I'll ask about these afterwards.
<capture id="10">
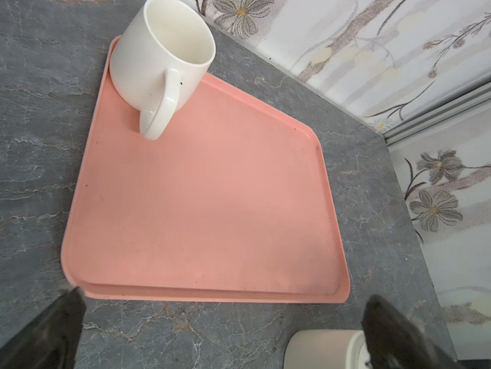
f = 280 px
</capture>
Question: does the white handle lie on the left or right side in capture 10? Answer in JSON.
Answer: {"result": "left"}

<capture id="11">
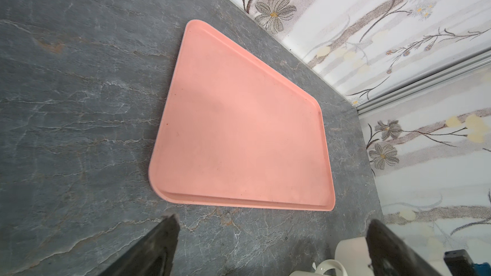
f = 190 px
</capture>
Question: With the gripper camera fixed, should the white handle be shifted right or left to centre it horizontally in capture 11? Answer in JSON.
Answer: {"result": "left"}

